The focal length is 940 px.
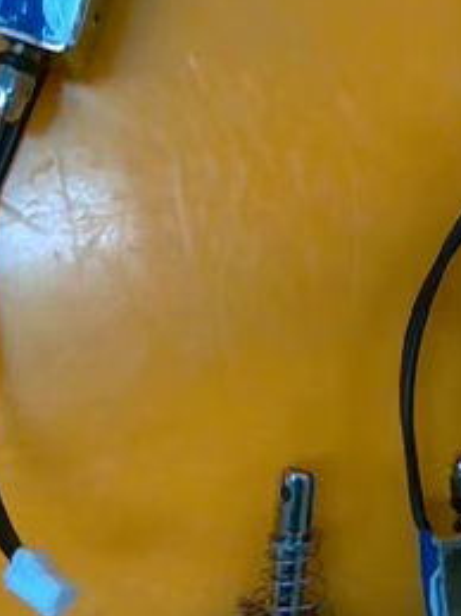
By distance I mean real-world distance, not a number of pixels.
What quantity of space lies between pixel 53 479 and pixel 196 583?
27 millimetres

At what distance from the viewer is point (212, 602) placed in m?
0.14

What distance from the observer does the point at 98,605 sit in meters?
0.14

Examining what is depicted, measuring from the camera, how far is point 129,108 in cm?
13.8

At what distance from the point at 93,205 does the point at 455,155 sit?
0.05 m

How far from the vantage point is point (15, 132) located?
13.5 cm

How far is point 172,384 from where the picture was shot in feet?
0.46

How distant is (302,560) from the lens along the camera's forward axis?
5.34 inches

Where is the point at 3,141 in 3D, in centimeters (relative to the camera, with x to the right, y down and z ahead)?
(-3.2, -2.3, 13.5)

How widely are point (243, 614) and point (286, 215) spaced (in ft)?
0.20

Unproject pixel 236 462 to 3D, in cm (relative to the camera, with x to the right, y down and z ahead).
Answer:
(0.1, 2.3, 14.0)

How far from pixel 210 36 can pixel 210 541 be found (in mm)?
75

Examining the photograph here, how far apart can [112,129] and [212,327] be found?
3.2 cm

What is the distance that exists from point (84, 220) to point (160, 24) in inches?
1.18

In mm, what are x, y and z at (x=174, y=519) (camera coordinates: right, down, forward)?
(-8, 32, 141)

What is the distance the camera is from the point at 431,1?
0.14m

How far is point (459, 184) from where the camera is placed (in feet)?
0.45

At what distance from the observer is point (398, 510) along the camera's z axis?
141 mm
